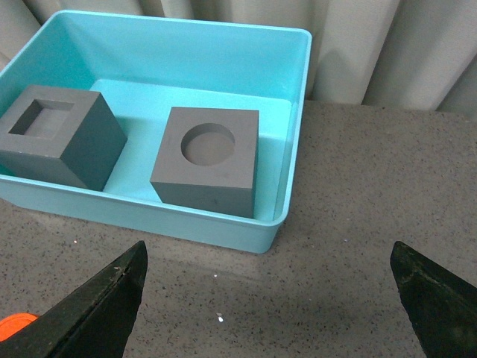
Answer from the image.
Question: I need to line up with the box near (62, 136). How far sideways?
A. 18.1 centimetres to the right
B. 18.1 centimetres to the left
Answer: B

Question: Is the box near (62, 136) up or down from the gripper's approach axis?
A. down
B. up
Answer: A

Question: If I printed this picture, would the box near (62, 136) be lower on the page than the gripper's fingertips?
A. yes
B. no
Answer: B

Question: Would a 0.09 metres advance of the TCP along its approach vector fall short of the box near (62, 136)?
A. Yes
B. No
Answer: A

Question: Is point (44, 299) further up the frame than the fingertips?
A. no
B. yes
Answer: A

